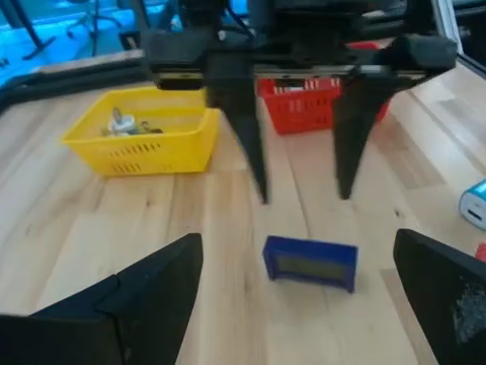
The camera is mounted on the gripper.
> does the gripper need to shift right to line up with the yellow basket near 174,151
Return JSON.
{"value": false}
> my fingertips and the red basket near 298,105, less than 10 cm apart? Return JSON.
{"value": false}
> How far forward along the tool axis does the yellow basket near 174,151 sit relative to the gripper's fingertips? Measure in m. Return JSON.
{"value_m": 0.224}
